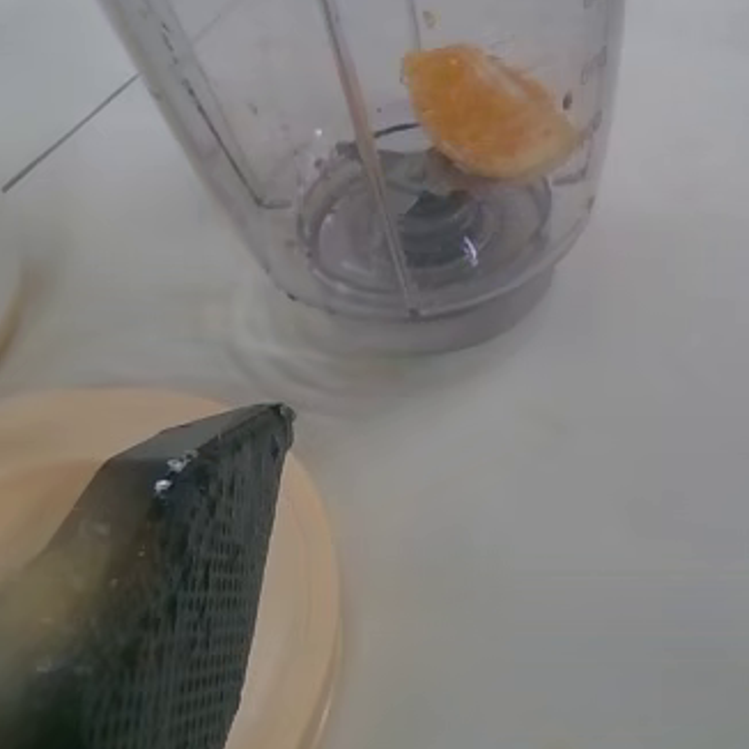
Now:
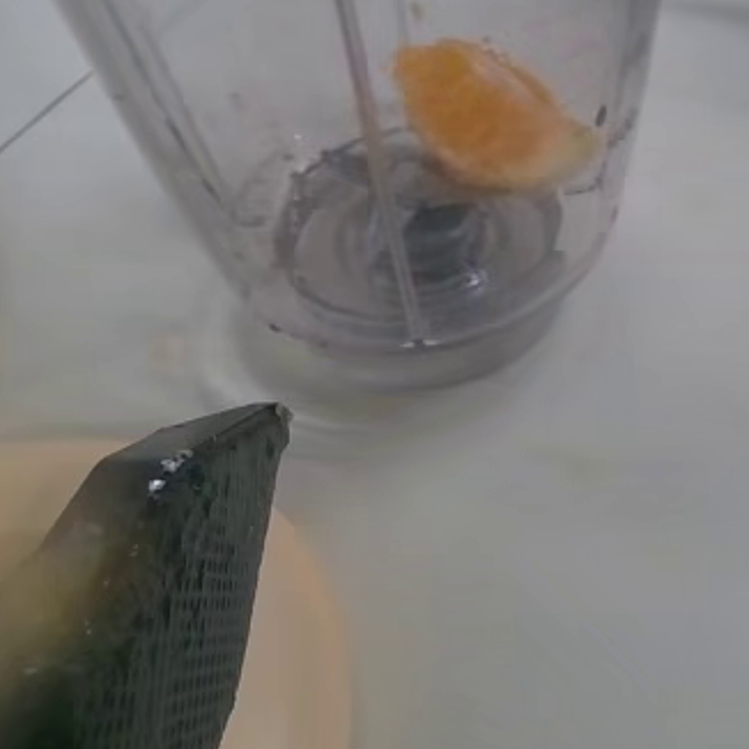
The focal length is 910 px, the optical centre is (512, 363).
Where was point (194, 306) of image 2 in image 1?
[230, 278]
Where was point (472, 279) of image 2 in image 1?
[470, 253]
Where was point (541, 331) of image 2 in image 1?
[531, 306]
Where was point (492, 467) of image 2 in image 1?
[479, 422]
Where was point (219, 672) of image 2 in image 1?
on the gripper
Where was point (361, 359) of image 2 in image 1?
[373, 327]
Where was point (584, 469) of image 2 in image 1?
[559, 426]
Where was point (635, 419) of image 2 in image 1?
[607, 384]
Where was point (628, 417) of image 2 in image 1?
[602, 381]
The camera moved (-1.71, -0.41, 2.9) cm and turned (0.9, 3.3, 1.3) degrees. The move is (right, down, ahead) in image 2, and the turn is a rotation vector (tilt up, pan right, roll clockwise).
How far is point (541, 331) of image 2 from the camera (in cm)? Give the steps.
Match in image 1: (531, 306)
Lens distortion: small
Without the rotation = (531, 306) rotated by (-0.9, -3.3, -1.3) degrees = (477, 320)
Disparity in x = 477 − 541 = -64 px
Pixels from centre = 477 − 512 = -35 px
Depth = (focal length × move right − pixels from centre × move ahead) ÷ disparity = (910 × (-1.71) − (-35) × 2.9) ÷ (-64) = (-1556.1 − (-101.5)) ÷ (-64) = -1454.6 ÷ (-64) = 22.7 cm
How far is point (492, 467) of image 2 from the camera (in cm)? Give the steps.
Match in image 1: (479, 422)
Lens distortion: small
Without the rotation = (479, 422) rotated by (-0.9, -3.3, -1.3) degrees = (428, 438)
Disparity in x = 428 − 492 = -64 px
Pixels from centre = 428 − 512 = -84 px
Depth = (focal length × move right − pixels from centre × move ahead) ÷ disparity = (910 × (-1.71) − (-84) × 2.9) ÷ (-64) = (-1556.1 − (-243.6)) ÷ (-64) = -1312.5 ÷ (-64) = 20.5 cm
